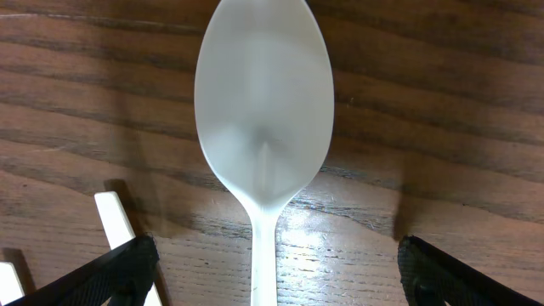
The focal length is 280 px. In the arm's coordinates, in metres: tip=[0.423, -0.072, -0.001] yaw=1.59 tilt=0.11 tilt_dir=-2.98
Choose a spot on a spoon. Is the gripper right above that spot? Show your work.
Spoon: at (263, 110)
Spot straight below the gripper: (271, 241)
Offset right in the image ≈ -0.002 m
Offset up in the image ≈ 0.048 m
Image right, in the arm's axes = (cos(yaw), sin(yaw)) = (cos(1.59), sin(1.59)) = (-0.019, 1.000)
Image up, in the arm's axes = (-sin(yaw), cos(yaw)) = (-1.000, -0.019)
Move = offset right · image right + offset up · image up = -0.002 · (-0.019, 1.000) + 0.048 · (-1.000, -0.019) = (-0.048, -0.003) m
New position = tip + move = (0.423, -0.072) + (-0.048, -0.003) = (0.375, -0.075) m
Length of the move = √((-0.048)² + (-0.003)²) = 0.048 m
Lined up (within 0.02 m)? 0.048 ≥ 0.02, so no
